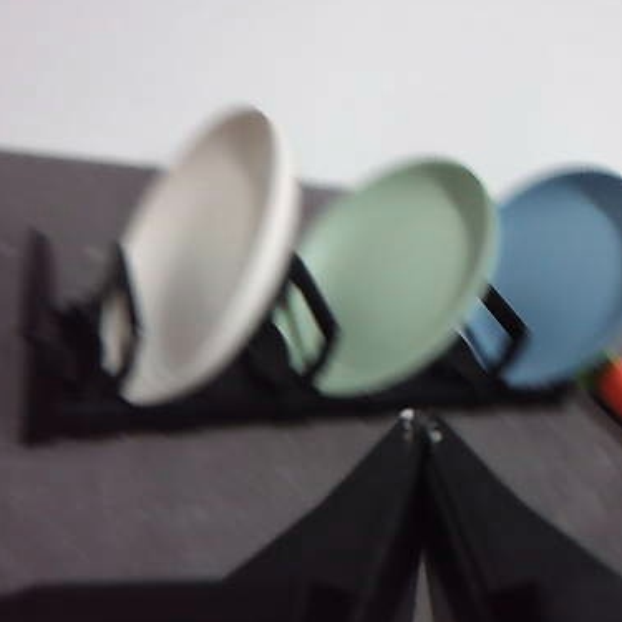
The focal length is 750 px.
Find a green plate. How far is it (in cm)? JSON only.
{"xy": [395, 272], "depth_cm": 56.9}
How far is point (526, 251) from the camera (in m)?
0.656
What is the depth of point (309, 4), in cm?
76.6
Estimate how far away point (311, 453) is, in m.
0.494
